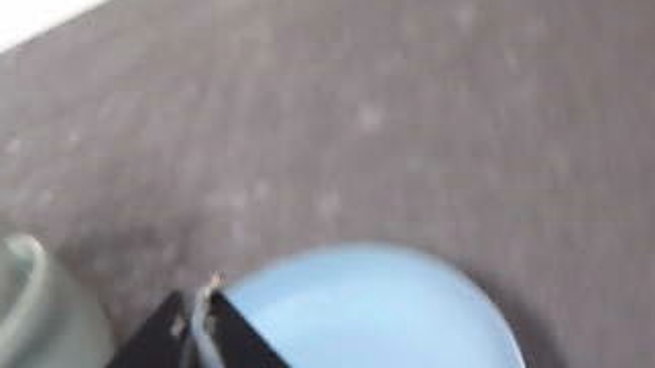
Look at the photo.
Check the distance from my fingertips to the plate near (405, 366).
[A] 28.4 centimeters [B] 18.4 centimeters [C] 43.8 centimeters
A

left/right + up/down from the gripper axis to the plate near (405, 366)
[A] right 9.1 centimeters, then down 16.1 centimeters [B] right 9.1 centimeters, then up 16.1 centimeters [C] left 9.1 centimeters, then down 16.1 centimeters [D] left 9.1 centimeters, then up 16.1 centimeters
A

